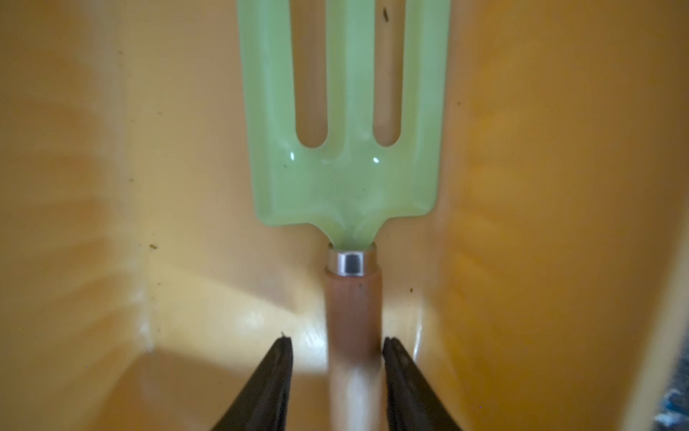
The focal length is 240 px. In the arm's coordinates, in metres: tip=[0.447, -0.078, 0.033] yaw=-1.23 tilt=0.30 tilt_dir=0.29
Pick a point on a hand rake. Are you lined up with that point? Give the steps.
Hand rake: at (346, 185)
Going straight down, the gripper lands at: (338, 350)
Error right in the picture: about 0.003 m
Error up in the picture: about 0.060 m
Picture right, in the arm's axes = (cos(yaw), sin(yaw)) = (cos(-1.23), sin(-1.23)) = (0.334, -0.942)
Picture up, in the arm's axes = (-sin(yaw), cos(yaw)) = (0.942, 0.334)
Move = error right * picture right + error up * picture up = 0.003 * (0.334, -0.942) + 0.060 * (0.942, 0.334) = (0.058, 0.017) m
New position = tip + move = (0.447, -0.078) + (0.058, 0.017) = (0.505, -0.061) m
Length of the move = sqrt(0.058^2 + 0.017^2) = 0.060 m
Lined up (within 0.02 m)? 0.060 >= 0.02, so no
